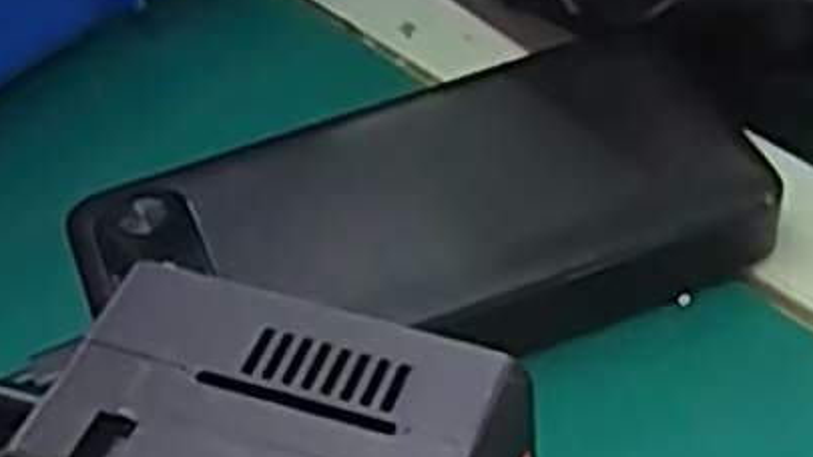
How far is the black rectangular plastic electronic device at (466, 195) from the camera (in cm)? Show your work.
Edges: (94, 312), (723, 114)
Actual size ≈ 15.5 cm
Size in the image = √((723 − 94)² + (312 − 114)²) = 659 px
Focal length ≈ 1400 px
Distance = focal length × actual size ÷ size in the image = 1400 × 15.5 ÷ 659 = 32.9 cm
